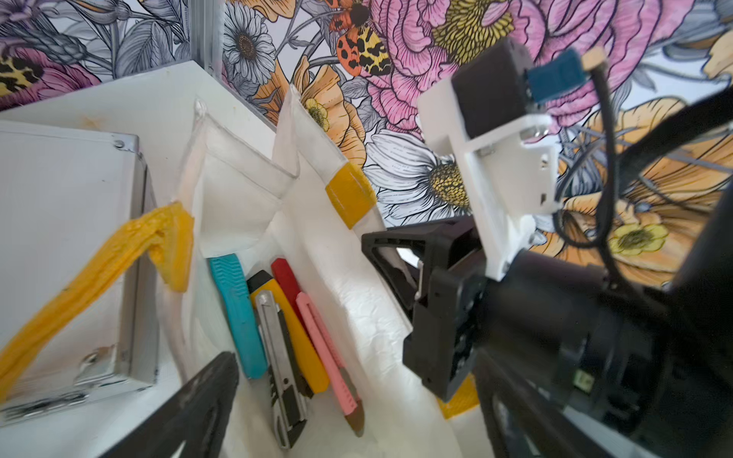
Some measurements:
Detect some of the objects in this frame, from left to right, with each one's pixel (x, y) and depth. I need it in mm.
1. teal utility knife: [228, 274], 320 mm
2. red utility knife: [282, 272], 344 mm
3. silver utility knife: [289, 407], 274 mm
4. yellow utility knife: [311, 367], 298 mm

